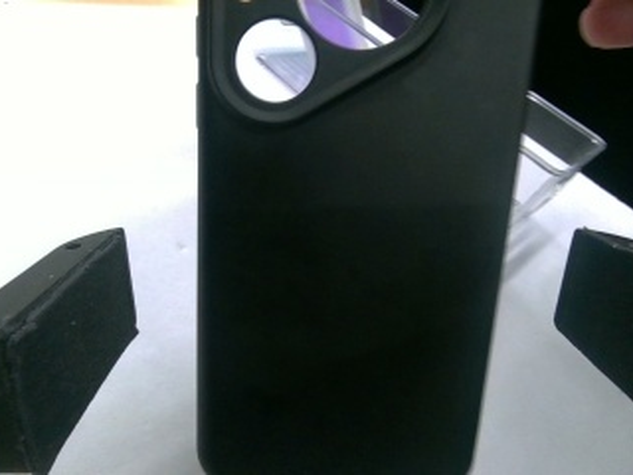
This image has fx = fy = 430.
<question>how far away is the case at 355,268 from the camera in this shot
[cm] No need to be exact. Digits only.</question>
<answer>10</answer>
<question>How far does pixel 50,135 lie from the point of view of this shot? [cm] No need to be exact. Digits only.</question>
<answer>23</answer>
<question>What's nearer the camera in this picture, pixel 548,228 or pixel 186,382?</question>
<answer>pixel 186,382</answer>
<question>Pixel 329,394 closer than 6 centimeters to the lens?</question>
<answer>No.</answer>
<question>What's the z-distance of pixel 457,448 from the camera? [cm] No need to be exact. Digits only.</question>
<answer>11</answer>
<question>Compute the norm of the vector from pixel 329,394 to the case at 355,268. [cm] No need to be exact. Digits only.</question>
<answer>3</answer>
<question>If I'm looking through this camera, how far away is pixel 428,187? [cm] No need to be exact. Digits only.</question>
<answer>10</answer>
<question>Checking: how far is pixel 50,135 from pixel 428,187? [cm] No need to be exact. Digits only.</question>
<answer>22</answer>
